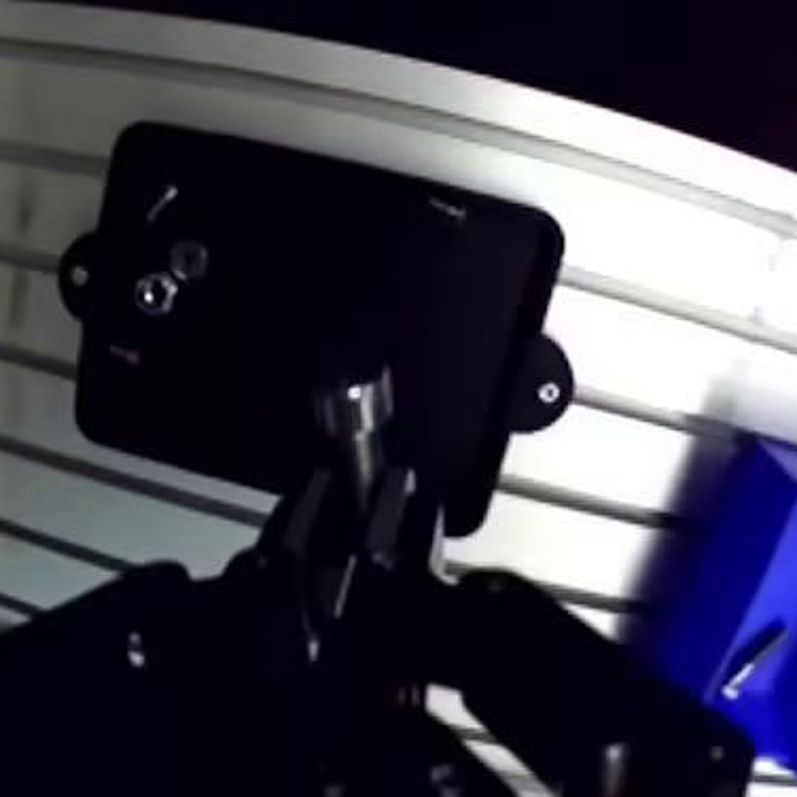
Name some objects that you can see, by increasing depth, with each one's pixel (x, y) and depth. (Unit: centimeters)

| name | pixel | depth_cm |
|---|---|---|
| small metal screw | [155, 293] | 33.3 |
| small metal screw | [189, 261] | 33.4 |
| black tray | [223, 282] | 33.9 |

